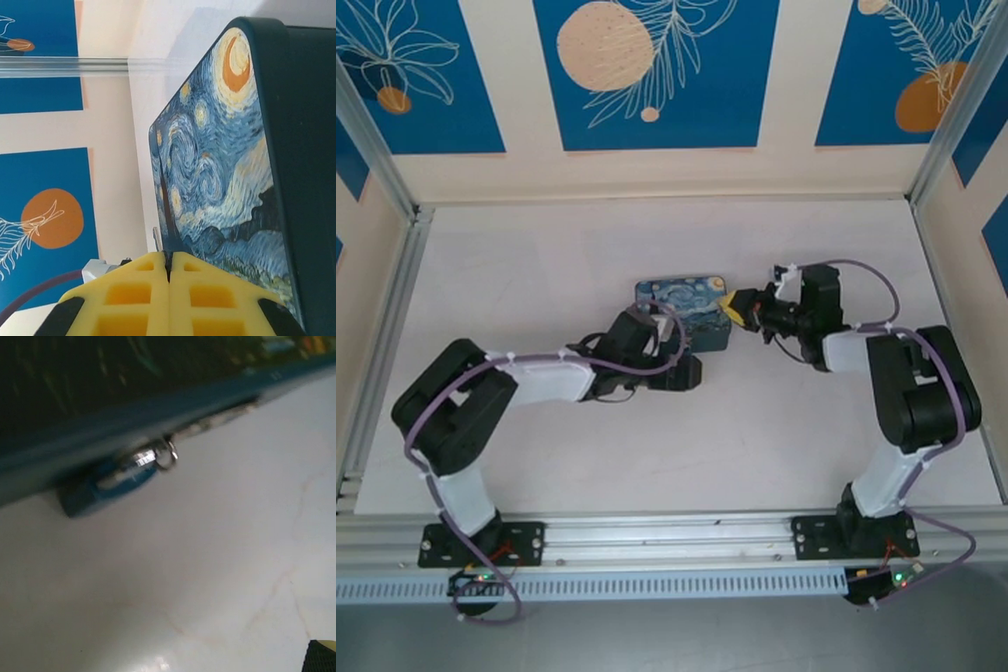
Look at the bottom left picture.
<question>Estimate the distance from the fingertips to the silver shackle seen at column 153, row 458.
1. 54mm
2. 104mm
3. 28mm</question>
<answer>1.</answer>
<question>gripper to the padlock seen at column 108, row 486 move?? left right up down fwd back
1. left by 7mm, then up by 44mm, then forward by 15mm
2. left by 7mm, then down by 44mm, then forward by 15mm</question>
<answer>1.</answer>
